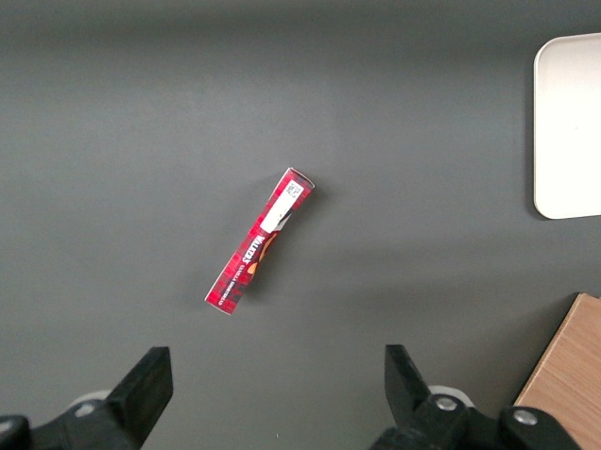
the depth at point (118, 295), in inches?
22.8 in
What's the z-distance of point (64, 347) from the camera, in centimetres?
59.3 cm
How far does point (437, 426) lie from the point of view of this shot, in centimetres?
8.6 cm
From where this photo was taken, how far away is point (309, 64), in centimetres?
52.5 cm
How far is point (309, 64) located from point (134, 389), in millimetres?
504 mm
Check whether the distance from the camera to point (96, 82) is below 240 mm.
nope
